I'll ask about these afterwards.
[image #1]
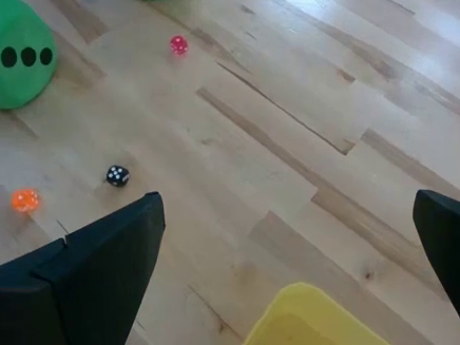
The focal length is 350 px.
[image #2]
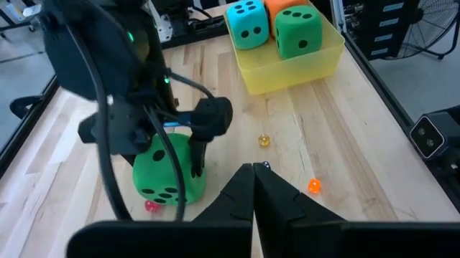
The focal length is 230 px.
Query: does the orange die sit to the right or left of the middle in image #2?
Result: Right
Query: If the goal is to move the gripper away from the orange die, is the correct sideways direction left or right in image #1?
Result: Right
